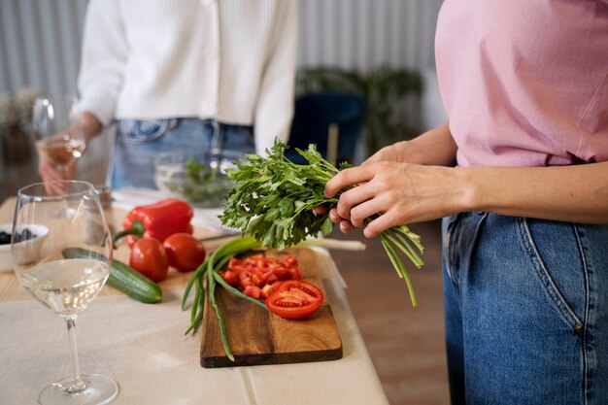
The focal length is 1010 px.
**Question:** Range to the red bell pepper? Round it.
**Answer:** roughly 1.8 metres

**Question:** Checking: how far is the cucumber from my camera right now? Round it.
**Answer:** roughly 1.6 metres

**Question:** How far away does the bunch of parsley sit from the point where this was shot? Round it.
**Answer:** roughly 1.5 metres

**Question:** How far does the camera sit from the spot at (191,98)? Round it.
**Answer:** roughly 2.3 metres

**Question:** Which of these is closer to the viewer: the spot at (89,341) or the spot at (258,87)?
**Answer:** the spot at (89,341)

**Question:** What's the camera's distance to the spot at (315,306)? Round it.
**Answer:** roughly 1.5 metres

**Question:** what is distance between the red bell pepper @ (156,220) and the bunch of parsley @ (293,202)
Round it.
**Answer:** roughly 0.4 metres

